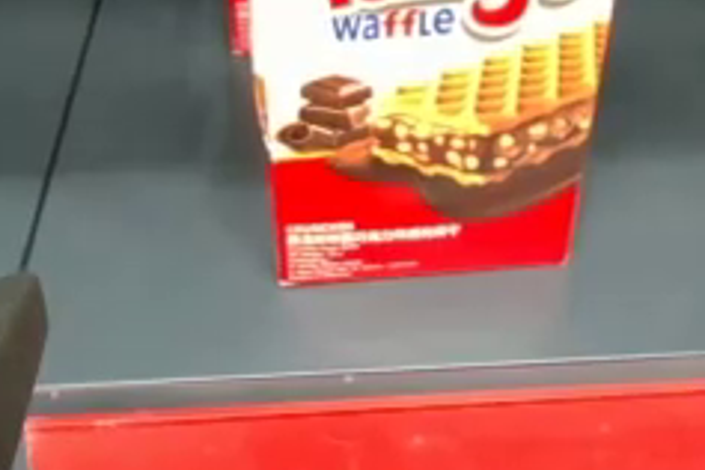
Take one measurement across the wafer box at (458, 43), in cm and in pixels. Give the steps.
Actual span ≈ 9.9 cm
Edge pixels: (251, 43), (608, 43)
Span in pixels = 608 - 251 = 357 px
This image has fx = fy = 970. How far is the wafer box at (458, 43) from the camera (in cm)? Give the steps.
Depth = focal length × actual span / span in pixels = 970 × 9.9 / 357 = 26.9 cm
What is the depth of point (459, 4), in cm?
25.8
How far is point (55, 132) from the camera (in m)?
0.380
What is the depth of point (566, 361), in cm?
28.8
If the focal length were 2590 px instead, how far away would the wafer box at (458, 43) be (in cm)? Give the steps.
Depth = focal length × actual span / span in pixels = 2590 × 9.9 / 357 = 71.8 cm
